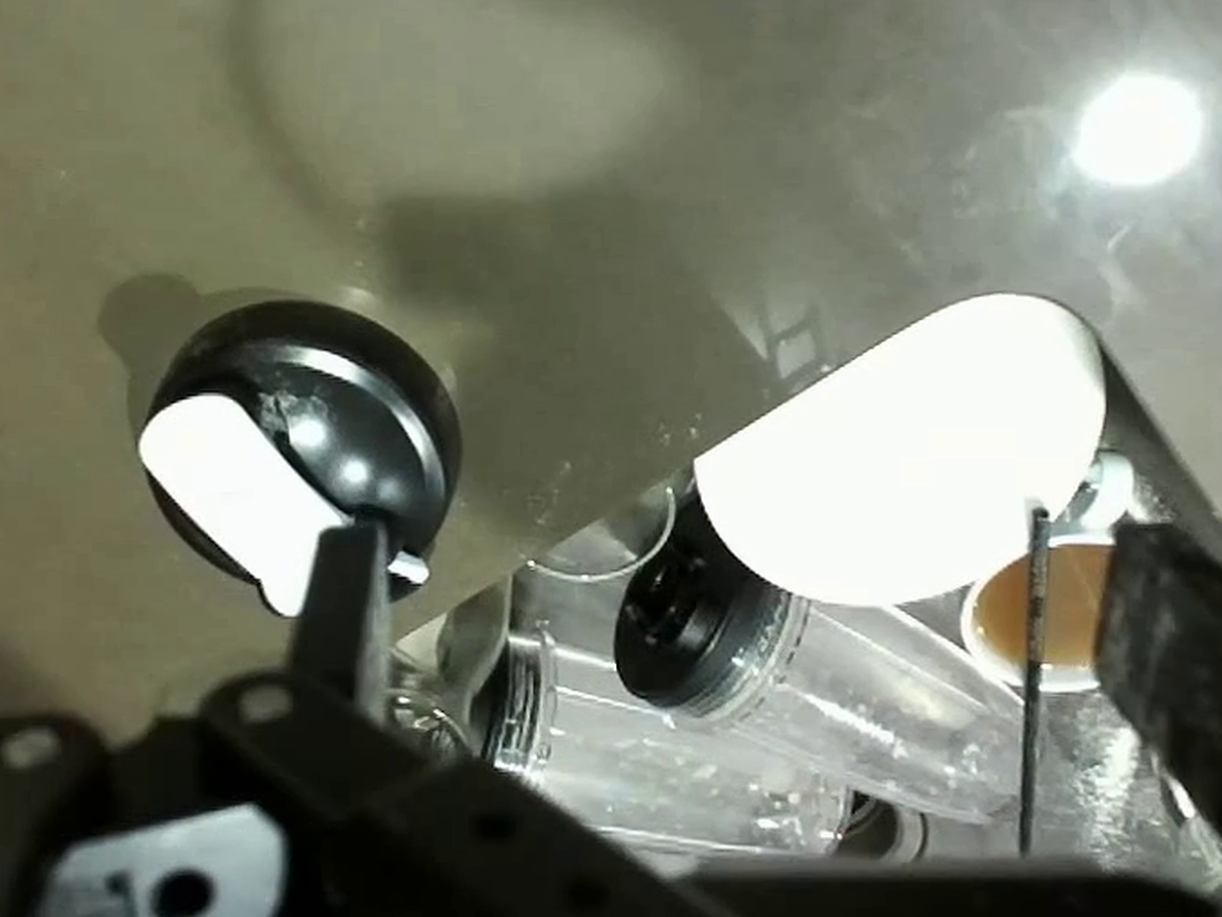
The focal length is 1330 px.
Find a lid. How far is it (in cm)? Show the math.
Position in the image: (324, 415)
Endpoints: (179, 353), (430, 548)
Apparent size = sqrt((430 - 179)^2 + (548 - 353)^2) = 318 px
Real size ≈ 9.4 cm
Distance from the camera = focal length * real size / apparent size = 1330 * 9.4 / 318 = 39.3 cm
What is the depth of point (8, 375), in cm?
41.4
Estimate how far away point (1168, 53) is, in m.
0.331
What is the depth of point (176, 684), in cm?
47.8
